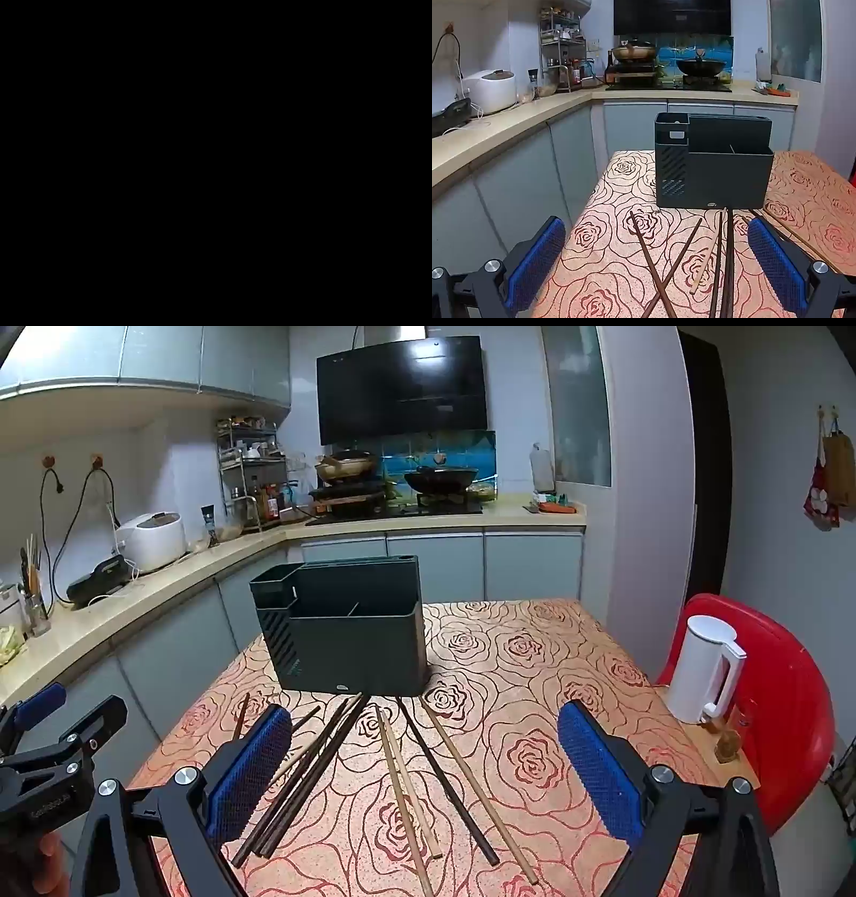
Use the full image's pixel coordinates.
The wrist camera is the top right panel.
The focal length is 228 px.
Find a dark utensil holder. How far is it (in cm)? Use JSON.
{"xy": [714, 166], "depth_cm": 37.6}
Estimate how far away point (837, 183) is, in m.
0.46
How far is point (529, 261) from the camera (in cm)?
6.9
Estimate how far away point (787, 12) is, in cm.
107.1
